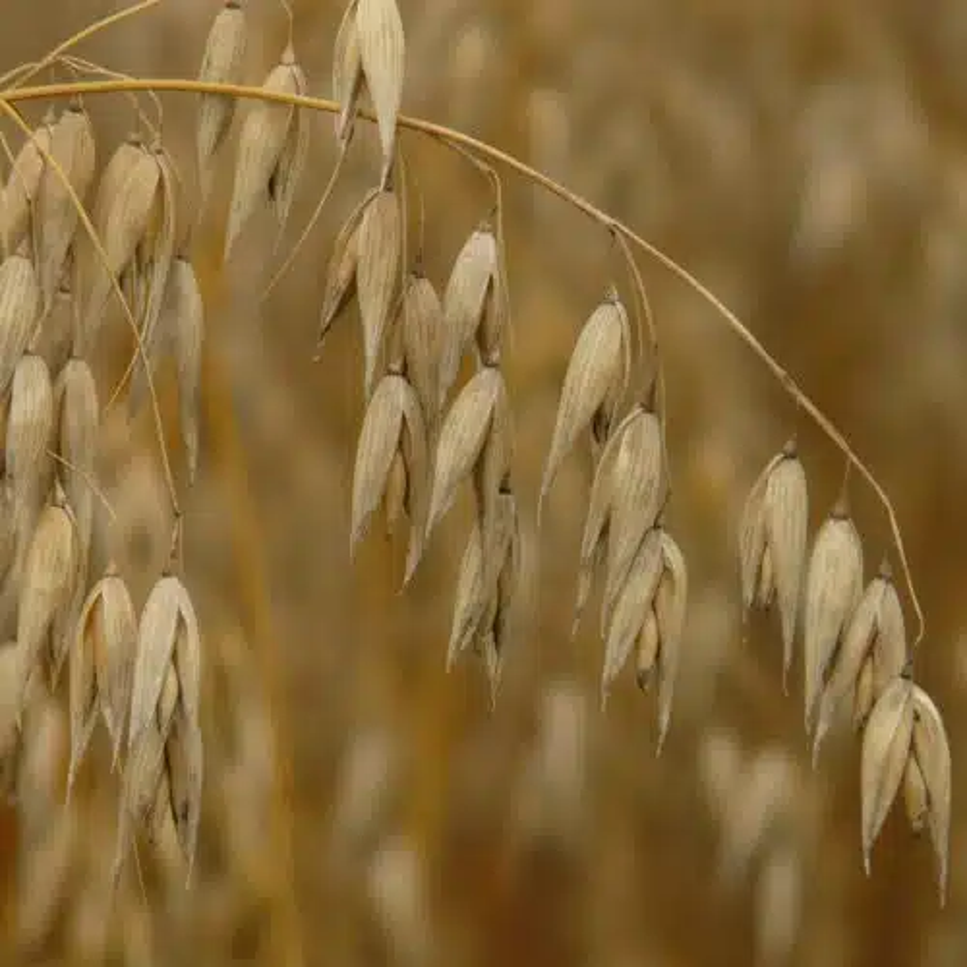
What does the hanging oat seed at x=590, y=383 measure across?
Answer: 0.6 cm.
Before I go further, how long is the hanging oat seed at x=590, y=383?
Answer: 2.3 cm.
